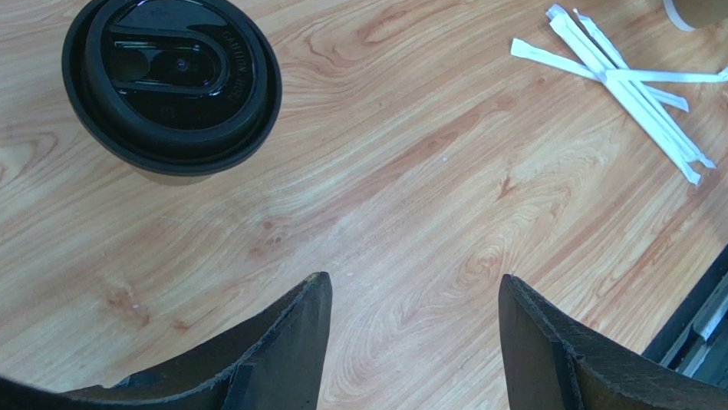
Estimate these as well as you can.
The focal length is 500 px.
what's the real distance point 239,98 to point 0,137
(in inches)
~5.8 in
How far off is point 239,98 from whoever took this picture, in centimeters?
It's roughly 23.2 cm from the lens.
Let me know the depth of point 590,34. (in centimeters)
Roughly 46.2 cm from the viewpoint.
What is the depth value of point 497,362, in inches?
Depth: 14.7 in.
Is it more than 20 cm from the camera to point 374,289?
yes
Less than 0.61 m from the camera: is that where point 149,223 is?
yes
